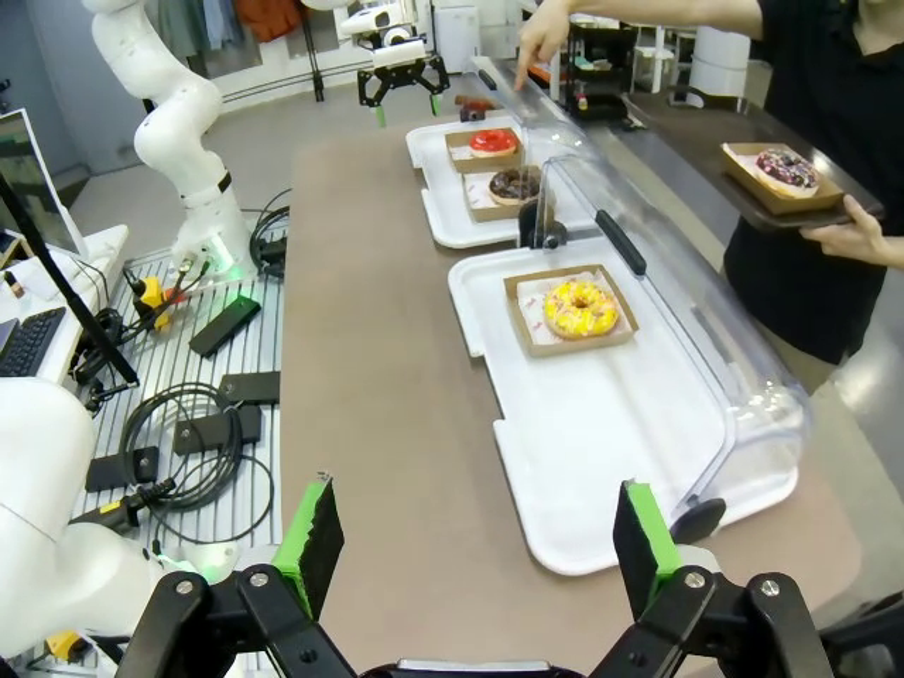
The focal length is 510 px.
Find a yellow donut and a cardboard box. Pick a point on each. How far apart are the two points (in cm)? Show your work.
Yellow donut: at (579, 311), depth ≈ 62.1 cm
Cardboard box: at (616, 338), depth ≈ 60.3 cm
Offset across the image ≈ 5.4 cm
Depth offset = 62.1 - 60.3 = 1.8 cm
Distance = sqrt(offset across the image^2 + depth offset^2) = sqrt(5.4^2 + 1.8^2) = 5.7 cm
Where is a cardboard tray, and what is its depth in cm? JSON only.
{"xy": [456, 140], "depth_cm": 100.7}
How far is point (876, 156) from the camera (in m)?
0.457
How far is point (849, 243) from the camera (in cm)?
44.6
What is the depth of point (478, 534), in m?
0.476
